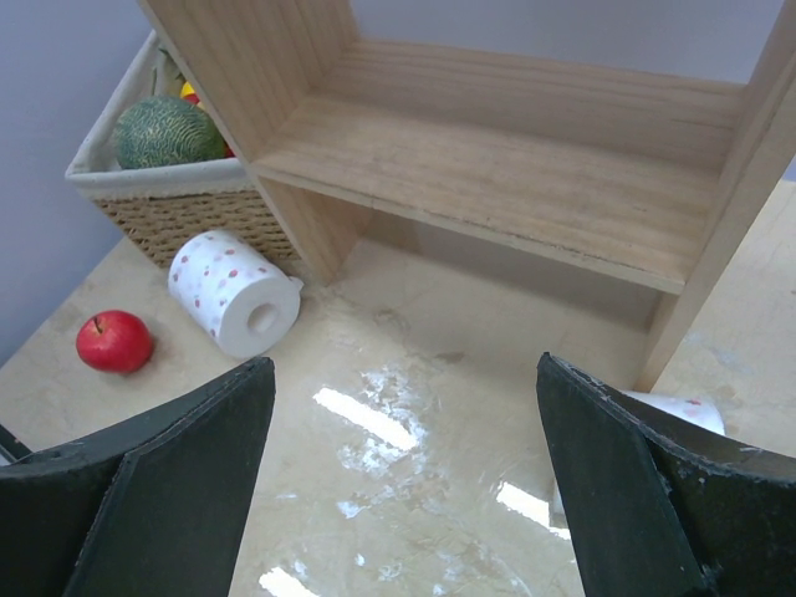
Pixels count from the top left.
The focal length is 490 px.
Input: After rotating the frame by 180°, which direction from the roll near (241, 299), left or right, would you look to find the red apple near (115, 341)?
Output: right
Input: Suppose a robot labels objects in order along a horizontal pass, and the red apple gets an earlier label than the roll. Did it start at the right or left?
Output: left
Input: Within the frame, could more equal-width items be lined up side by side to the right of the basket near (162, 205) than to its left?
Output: yes
